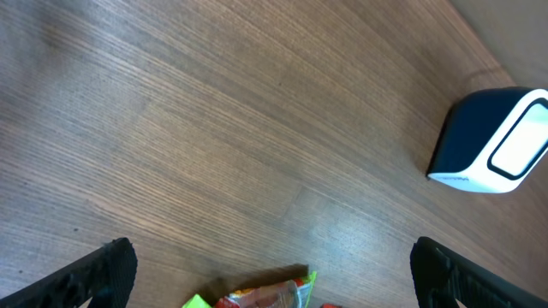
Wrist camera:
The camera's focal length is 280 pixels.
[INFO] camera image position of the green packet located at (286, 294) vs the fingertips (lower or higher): Lower
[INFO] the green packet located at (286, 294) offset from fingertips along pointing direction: 11.2 centimetres
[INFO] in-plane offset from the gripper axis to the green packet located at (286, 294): Right by 1.2 centimetres, down by 17.0 centimetres
